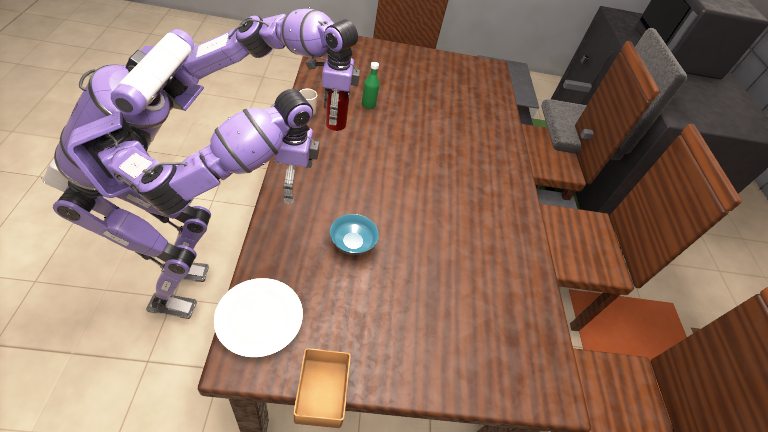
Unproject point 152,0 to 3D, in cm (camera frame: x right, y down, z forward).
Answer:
(-196.4, -182.9, 376.6)

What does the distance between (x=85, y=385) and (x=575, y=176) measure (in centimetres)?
256.7

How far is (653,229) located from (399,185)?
3.797ft

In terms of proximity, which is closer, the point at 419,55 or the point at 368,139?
the point at 368,139

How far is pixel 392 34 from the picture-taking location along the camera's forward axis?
3.005 meters

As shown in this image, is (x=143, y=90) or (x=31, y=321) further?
(x=31, y=321)

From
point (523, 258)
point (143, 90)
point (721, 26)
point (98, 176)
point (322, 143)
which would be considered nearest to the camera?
point (143, 90)

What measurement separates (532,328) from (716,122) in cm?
178.5

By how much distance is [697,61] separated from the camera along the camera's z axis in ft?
8.509

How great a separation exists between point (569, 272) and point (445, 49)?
2629 millimetres

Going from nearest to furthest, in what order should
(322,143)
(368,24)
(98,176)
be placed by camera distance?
(98,176), (322,143), (368,24)

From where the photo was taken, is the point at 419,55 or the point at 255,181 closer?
the point at 419,55

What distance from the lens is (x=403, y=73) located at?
2.325m

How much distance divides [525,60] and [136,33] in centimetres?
327.1

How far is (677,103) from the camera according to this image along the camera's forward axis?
7.975 feet

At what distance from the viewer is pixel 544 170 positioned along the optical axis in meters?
2.449

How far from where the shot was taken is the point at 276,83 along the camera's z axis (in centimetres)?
337.8

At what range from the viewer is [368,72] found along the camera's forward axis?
7.483 feet

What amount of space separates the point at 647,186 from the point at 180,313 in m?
2.261

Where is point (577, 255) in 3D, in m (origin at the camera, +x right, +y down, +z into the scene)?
(0.913, 0.186, 2.094)

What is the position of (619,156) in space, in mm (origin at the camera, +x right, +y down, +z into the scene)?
(1371, -346, 2583)

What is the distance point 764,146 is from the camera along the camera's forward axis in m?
2.333

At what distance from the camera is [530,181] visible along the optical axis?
1.944 m
